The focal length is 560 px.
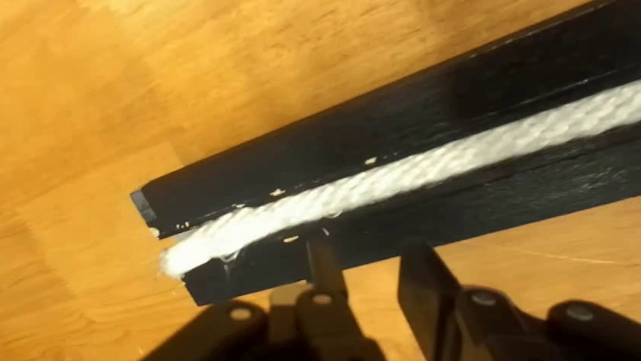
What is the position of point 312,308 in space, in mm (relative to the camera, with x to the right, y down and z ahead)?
(-2, 28, 122)

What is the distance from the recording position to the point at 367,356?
3.85 inches

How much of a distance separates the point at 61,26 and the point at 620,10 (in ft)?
0.86

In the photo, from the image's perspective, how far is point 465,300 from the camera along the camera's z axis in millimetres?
129

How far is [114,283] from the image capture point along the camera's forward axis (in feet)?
1.20

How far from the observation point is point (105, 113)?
0.32 metres

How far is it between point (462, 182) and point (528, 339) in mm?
117

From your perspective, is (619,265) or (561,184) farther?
(619,265)

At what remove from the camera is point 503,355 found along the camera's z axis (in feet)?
0.33

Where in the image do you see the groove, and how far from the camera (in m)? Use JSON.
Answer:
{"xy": [590, 90], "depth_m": 0.198}

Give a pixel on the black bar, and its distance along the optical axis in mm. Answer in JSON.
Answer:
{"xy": [543, 185], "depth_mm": 213}

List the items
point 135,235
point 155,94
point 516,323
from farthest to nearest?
point 135,235, point 155,94, point 516,323

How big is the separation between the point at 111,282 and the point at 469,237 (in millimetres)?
248

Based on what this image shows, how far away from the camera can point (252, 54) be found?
0.920 feet

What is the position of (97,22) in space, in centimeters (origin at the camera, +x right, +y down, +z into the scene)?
(-11.8, -8.4, 29.5)

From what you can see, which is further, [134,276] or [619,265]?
[134,276]

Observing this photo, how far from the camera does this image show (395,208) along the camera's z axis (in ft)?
0.76

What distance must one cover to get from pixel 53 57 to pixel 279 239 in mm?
175

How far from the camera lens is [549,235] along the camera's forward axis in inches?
10.97
